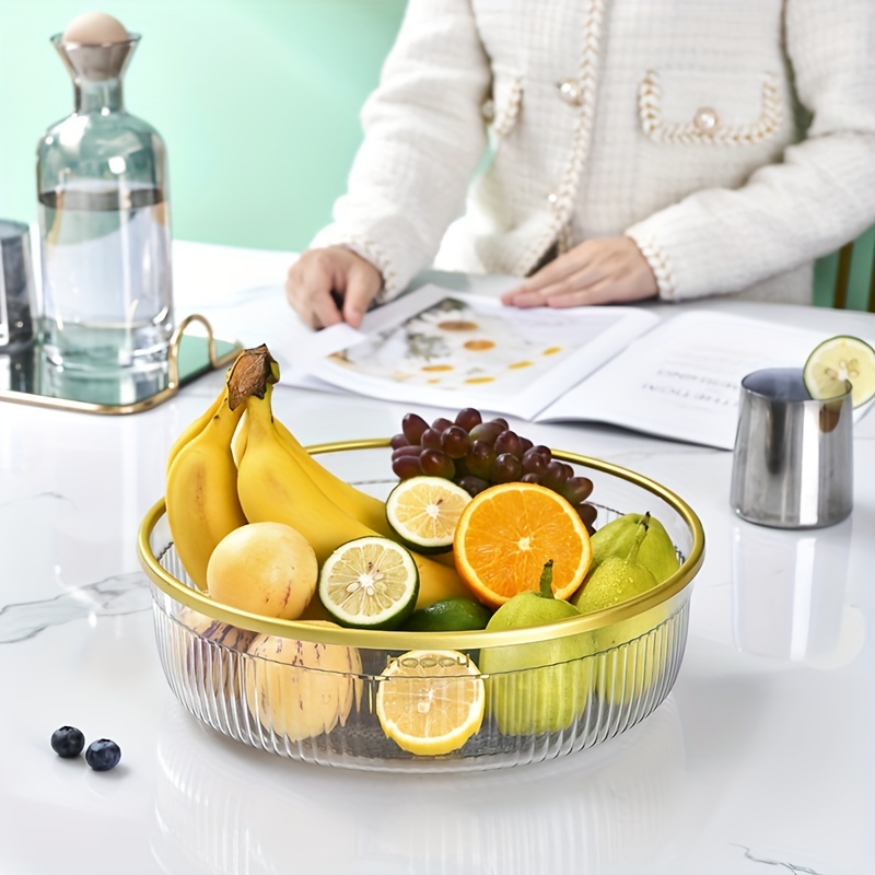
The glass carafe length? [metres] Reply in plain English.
That's around 0.25m.

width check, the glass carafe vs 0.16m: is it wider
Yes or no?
no

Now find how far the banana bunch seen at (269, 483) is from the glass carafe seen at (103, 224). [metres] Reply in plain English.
I'd say 0.51m.

